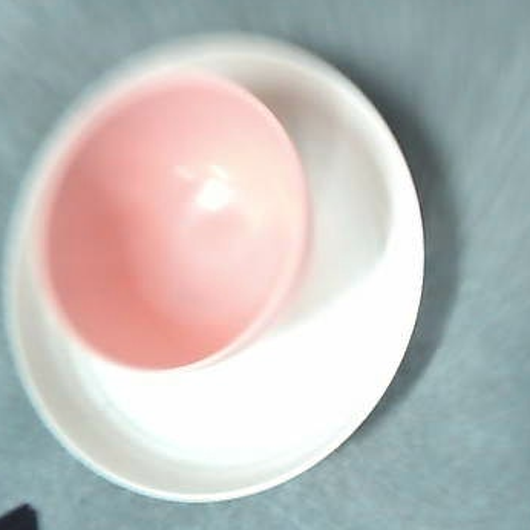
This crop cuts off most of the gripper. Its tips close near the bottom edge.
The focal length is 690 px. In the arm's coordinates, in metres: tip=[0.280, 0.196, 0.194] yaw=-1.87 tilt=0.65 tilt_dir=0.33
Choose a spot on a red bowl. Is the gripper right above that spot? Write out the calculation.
Red bowl: at (170, 222)
Going straight down, the gripper lands at: (461, 490)
Error right in the picture ~ -0.128 m
Error up in the picture ~ 0.121 m
Picture right, in the arm's axes = (cos(yaw), sin(yaw)) = (cos(-1.87), sin(-1.87)) = (-0.295, -0.956)
Picture up, in the arm's axes = (-sin(yaw), cos(yaw)) = (0.956, -0.295)
Move = error right * picture right + error up * picture up = -0.128 * (-0.295, -0.956) + 0.121 * (0.956, -0.295) = (0.153, 0.087) m
Target = tip + move = (0.280, 0.196) + (0.153, 0.087) = (0.433, 0.283) m
Distance to move = sqrt(0.153**2 + 0.087**2) = 0.176 m
Lined up (within 0.02 m)? 0.176 >= 0.02, so no
